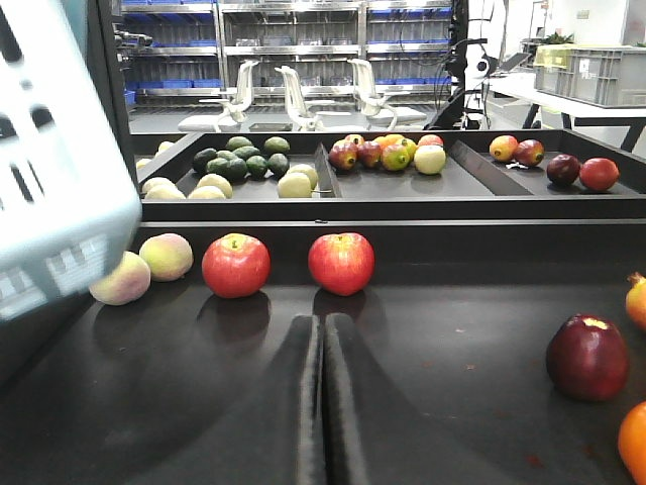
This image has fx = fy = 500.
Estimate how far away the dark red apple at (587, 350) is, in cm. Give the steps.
Actual size ≈ 8.5 cm
Edge pixels: (587, 314), (587, 400)
Size in the image = 400 − 314 = 86 px
Depth = focal length × actual size / size in the image = 500 × 8.5 / 86 = 49.4 cm
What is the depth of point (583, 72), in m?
2.127
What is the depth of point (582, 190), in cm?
119.4
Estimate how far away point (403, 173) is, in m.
1.377
